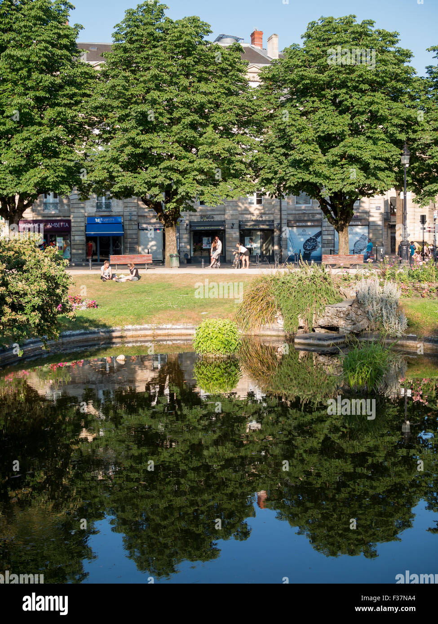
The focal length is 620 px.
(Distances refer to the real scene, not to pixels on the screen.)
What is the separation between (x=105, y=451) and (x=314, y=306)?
12.5 metres

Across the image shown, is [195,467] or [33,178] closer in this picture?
[195,467]

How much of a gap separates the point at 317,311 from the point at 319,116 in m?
17.0

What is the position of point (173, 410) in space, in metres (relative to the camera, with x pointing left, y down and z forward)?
(0.90, 1.94, 12.22)

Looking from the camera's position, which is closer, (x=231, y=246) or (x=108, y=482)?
(x=108, y=482)

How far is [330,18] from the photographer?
34.3 m

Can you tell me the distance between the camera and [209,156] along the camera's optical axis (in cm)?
3453

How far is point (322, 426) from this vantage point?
11125 mm

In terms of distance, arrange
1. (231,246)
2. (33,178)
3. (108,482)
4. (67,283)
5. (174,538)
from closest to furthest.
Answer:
(174,538) < (108,482) < (67,283) < (33,178) < (231,246)

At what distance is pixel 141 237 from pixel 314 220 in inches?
551

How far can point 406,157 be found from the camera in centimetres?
2927

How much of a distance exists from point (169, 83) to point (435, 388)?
25.5m

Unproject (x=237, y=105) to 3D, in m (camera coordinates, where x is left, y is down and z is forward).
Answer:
(-1.08, -11.85, 35.44)

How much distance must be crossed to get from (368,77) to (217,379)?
24.6m

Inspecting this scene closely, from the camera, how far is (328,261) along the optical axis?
31.1m

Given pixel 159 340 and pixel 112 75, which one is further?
pixel 112 75

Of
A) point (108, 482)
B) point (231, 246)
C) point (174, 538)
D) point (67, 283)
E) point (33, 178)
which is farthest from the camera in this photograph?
point (231, 246)

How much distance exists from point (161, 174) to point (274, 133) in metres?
7.26

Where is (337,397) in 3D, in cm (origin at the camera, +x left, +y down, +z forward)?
(-252, 182, 1311)

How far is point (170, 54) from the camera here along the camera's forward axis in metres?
34.0

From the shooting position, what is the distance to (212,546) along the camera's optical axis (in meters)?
7.00

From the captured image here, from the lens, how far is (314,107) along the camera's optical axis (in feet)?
116

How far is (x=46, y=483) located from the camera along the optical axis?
8.66 meters
